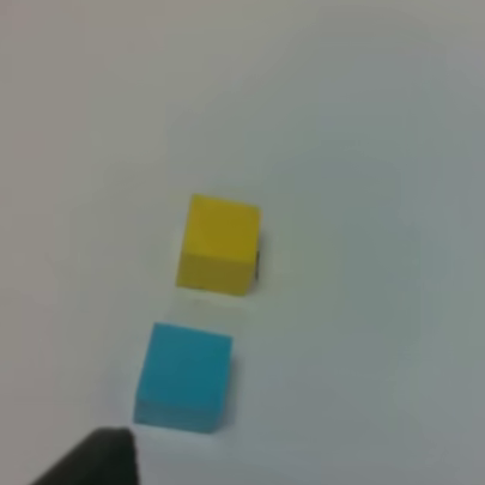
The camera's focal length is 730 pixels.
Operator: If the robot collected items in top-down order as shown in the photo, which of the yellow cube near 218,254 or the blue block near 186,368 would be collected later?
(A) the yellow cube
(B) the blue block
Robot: B
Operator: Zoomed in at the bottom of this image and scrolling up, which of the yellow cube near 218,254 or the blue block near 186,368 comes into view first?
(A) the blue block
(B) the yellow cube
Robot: A
